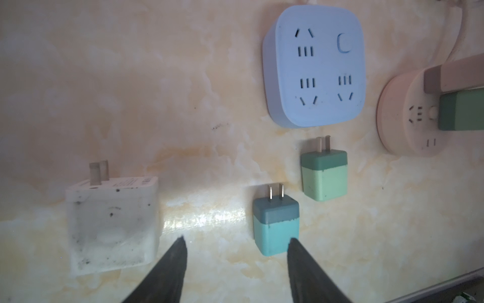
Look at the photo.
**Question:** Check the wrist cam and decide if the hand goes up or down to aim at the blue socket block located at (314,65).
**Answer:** To be aimed dead at the blue socket block located at (314,65), I should move in my camera view up.

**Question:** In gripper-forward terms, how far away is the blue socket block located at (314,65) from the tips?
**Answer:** Along the tool axis, the blue socket block located at (314,65) sits beyond the tool tip by 10.4 centimetres.

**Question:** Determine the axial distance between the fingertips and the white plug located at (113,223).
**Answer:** The approach-axis offset between the TCP and the white plug located at (113,223) is 2.3 centimetres.

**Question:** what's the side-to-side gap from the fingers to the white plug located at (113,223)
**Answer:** The sideways correction needed to align the end effector with the white plug located at (113,223) is 8.3 centimetres left.

